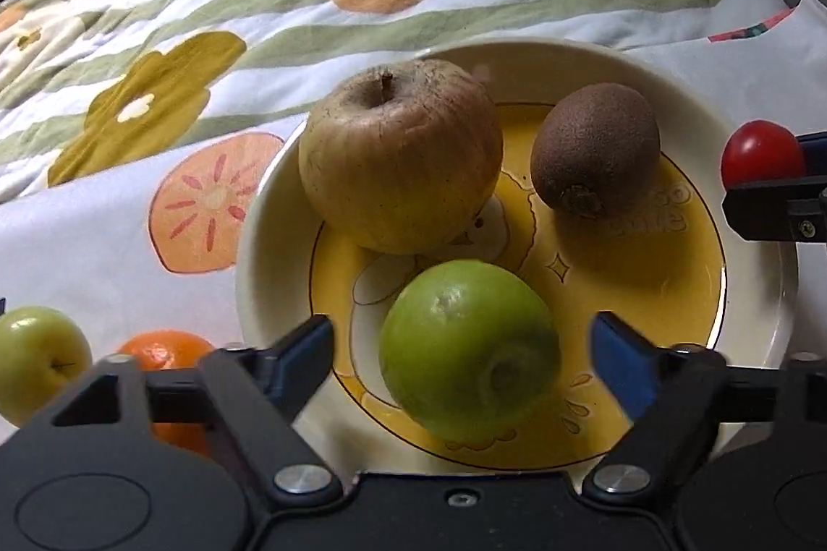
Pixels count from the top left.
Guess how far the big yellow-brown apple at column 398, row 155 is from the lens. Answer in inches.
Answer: roughly 6.5 in
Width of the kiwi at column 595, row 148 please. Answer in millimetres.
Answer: roughly 49 mm
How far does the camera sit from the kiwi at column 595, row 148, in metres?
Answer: roughly 0.187 m
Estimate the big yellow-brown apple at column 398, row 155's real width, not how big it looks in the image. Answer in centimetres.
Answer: roughly 7.0 cm
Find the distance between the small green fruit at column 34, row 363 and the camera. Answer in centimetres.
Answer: roughly 15.0 cm
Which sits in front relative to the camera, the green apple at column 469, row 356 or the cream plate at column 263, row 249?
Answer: the green apple
